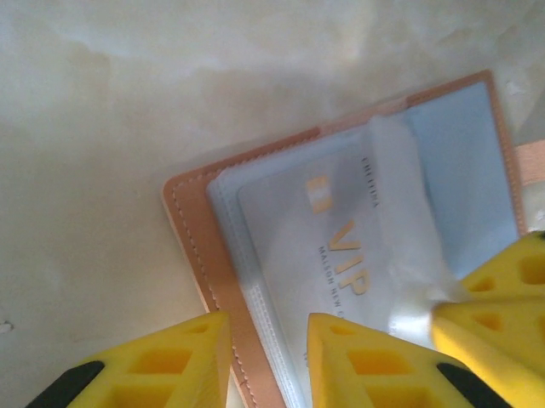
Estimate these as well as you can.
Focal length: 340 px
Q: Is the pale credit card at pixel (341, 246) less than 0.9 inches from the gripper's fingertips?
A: No
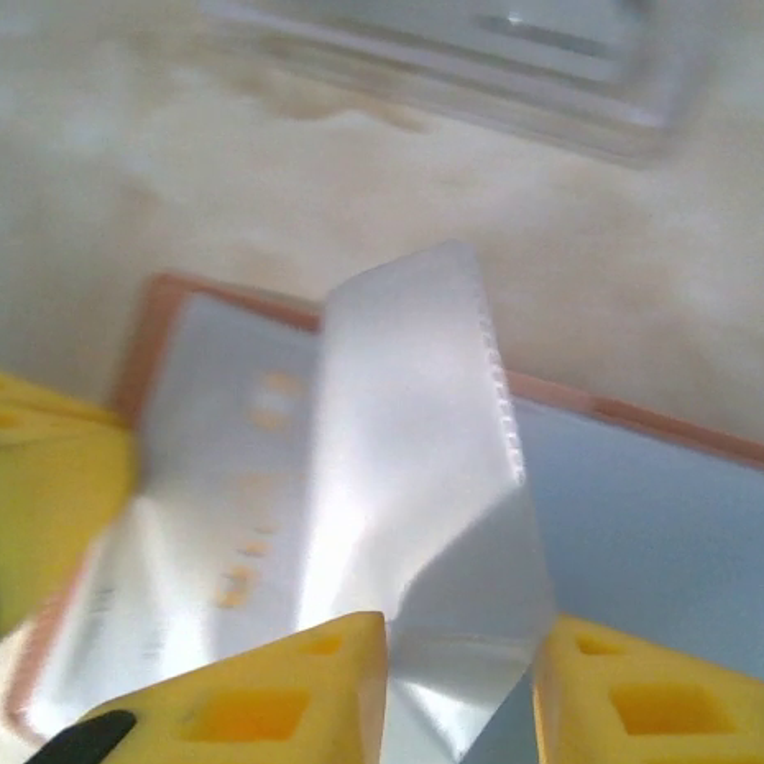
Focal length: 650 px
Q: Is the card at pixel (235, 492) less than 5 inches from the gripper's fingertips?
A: Yes
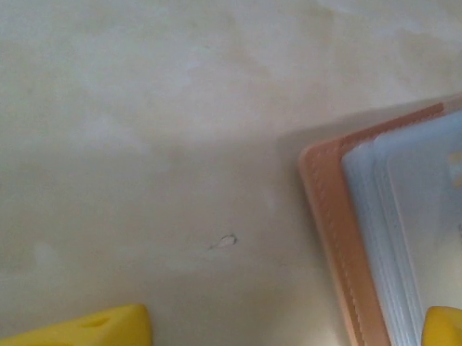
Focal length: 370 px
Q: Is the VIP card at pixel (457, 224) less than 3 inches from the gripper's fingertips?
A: Yes
